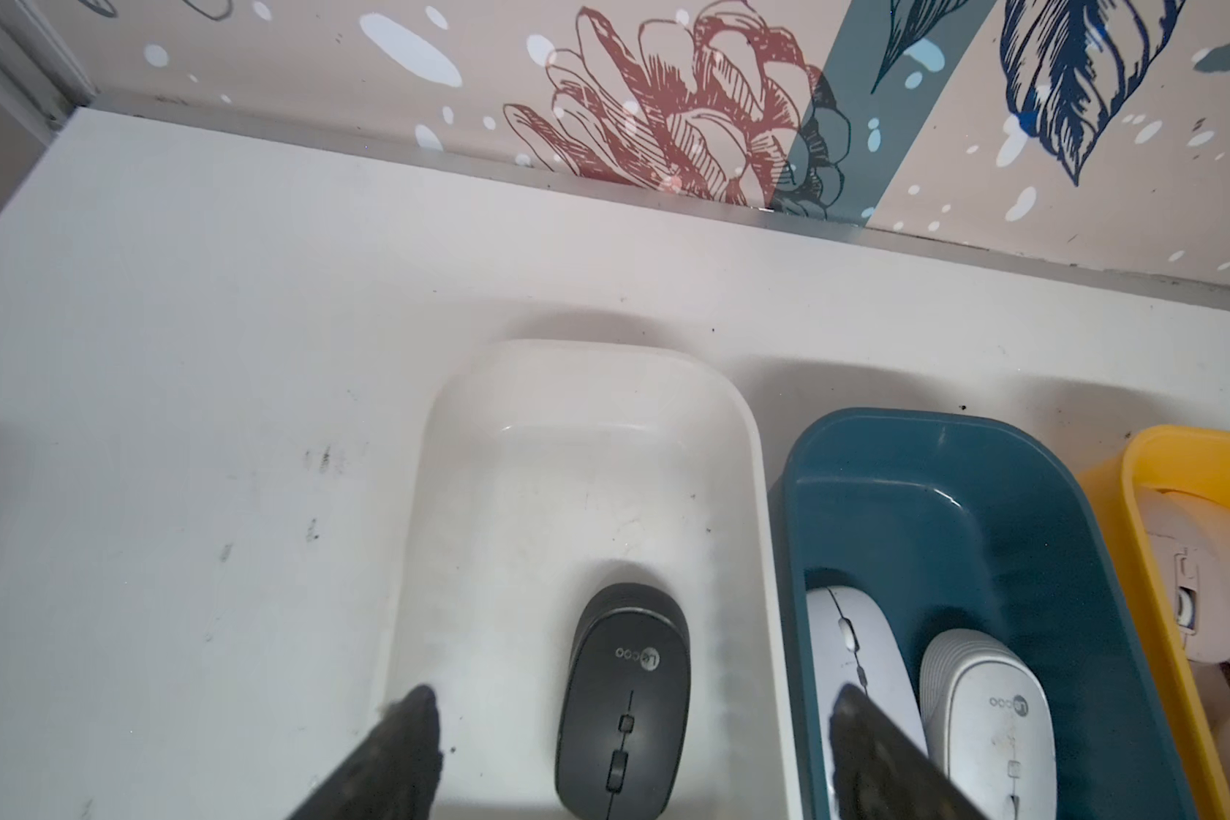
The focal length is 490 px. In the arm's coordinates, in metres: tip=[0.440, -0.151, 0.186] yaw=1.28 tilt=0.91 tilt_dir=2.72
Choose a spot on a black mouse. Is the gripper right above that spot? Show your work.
Black mouse: pixel (622, 726)
Where the gripper would land: (582, 688)
Error right in the picture: about 0.019 m
Error up in the picture: about -0.014 m
Picture right, in the arm's axes = (cos(yaw), sin(yaw)) = (cos(1.28), sin(1.28)) = (0.287, 0.958)
Picture up, in the arm's axes = (-sin(yaw), cos(yaw)) = (-0.958, 0.287)
Move = error right * picture right + error up * picture up = 0.019 * (0.287, 0.958) + (-0.014) * (-0.958, 0.287) = (0.019, 0.014) m
Target = tip + move = (0.440, -0.151) + (0.019, 0.014) = (0.459, -0.137) m
Length of the move = sqrt(0.019^2 + 0.014^2) = 0.024 m
Lined up (within 0.02 m)? 0.024 >= 0.02, so no
